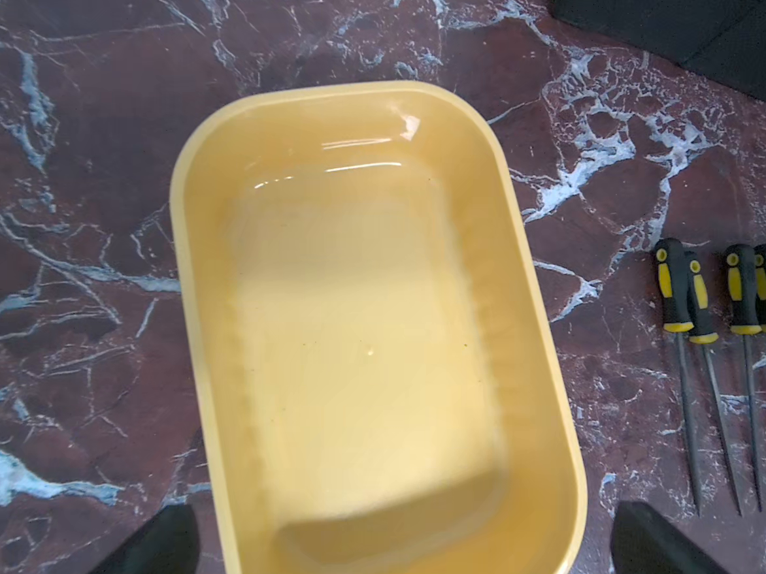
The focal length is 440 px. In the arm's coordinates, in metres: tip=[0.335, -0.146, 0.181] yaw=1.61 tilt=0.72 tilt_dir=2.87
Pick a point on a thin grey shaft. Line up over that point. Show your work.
Thin grey shaft: at (707, 352)
Going straight down, the gripper lands at: (330, 430)
Gap right in the image ~ 0.267 m
Gap up in the image ~ 0.042 m
Image right, in the arm's axes = (cos(yaw), sin(yaw)) = (cos(1.61), sin(1.61)) = (-0.039, 0.999)
Image up, in the arm's axes = (-sin(yaw), cos(yaw)) = (-0.999, -0.039)
Move = gap right * image right + gap up * image up = 0.267 * (-0.039, 0.999) + 0.042 * (-0.999, -0.039) = (-0.052, 0.265) m
Target = tip + move = (0.335, -0.146) + (-0.052, 0.265) = (0.283, 0.119) m
Distance to move = sqrt((-0.052)**2 + 0.265**2) = 0.270 m
Lined up already (within 0.02 m)? 0.270 >= 0.02, so no
